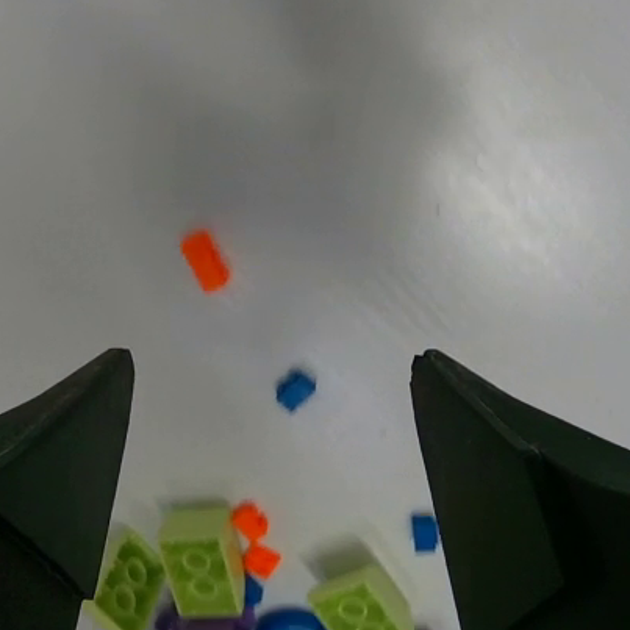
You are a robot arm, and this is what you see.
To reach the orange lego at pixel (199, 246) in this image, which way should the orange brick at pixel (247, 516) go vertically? up
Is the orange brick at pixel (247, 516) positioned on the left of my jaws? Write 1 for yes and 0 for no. 1
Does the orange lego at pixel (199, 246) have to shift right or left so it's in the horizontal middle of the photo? right
